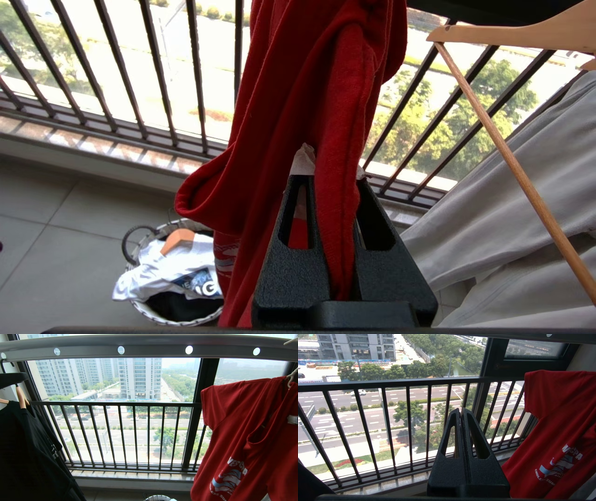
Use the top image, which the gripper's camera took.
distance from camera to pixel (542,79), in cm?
~81.4 centimeters
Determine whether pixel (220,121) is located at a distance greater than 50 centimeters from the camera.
yes
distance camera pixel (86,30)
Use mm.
~952 millimeters
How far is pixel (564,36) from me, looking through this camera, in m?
~0.244 meters
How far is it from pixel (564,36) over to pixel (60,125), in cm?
~160.0 centimeters
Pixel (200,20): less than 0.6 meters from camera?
no
